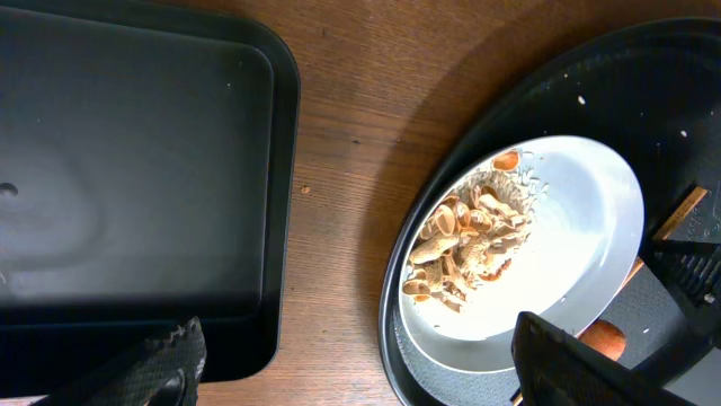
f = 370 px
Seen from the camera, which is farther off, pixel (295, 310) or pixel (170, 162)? pixel (295, 310)
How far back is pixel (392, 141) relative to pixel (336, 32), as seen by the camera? 1.2 inches
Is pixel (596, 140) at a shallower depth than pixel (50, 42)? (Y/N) N
